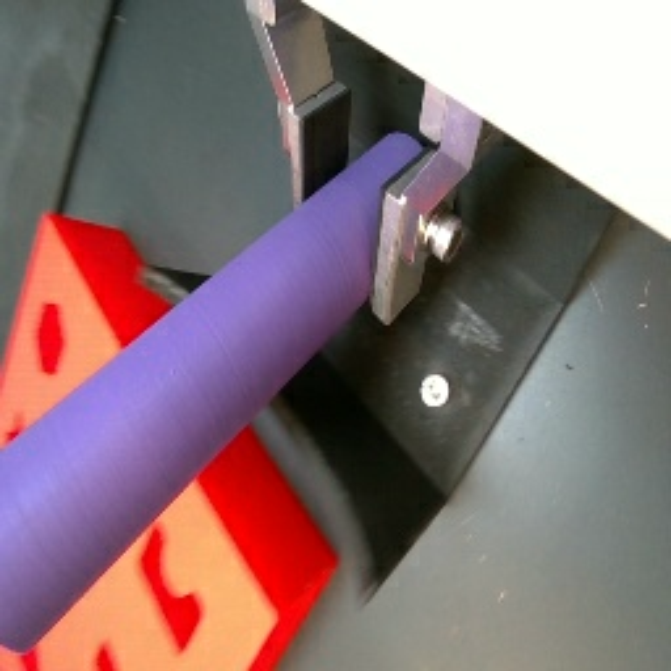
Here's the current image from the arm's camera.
**how far is the spot at pixel (323, 169) from the spot at pixel (263, 559) in real life
Tell me briefly.**
Approximately 12.2 centimetres.

**What's the depth of the spot at pixel (444, 418) in this frame? Answer in a sentence.**
Its depth is about 16.5 centimetres.

**Depth to the spot at pixel (231, 69), please. Answer in a sentence.**
It's roughly 23.6 centimetres from the lens.

